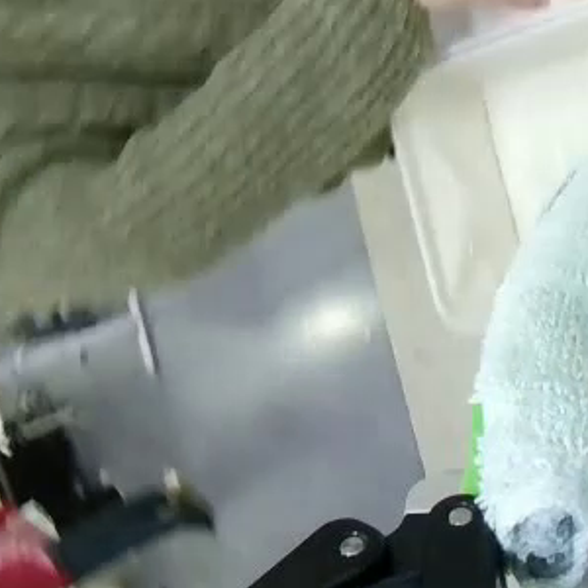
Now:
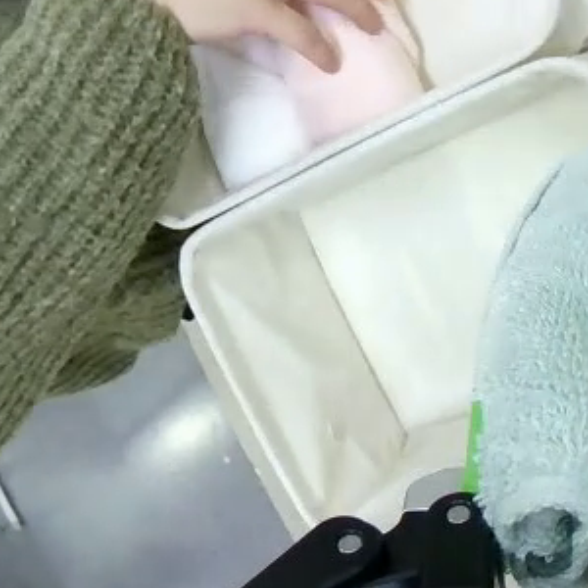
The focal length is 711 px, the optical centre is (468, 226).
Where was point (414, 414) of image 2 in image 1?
hidden
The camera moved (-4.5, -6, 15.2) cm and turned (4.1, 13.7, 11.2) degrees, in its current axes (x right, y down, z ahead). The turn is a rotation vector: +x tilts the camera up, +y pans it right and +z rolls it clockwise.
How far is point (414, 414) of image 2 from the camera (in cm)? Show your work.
Same point in image 1: hidden, so can't triangulate
Depth ≈ 53.6 cm
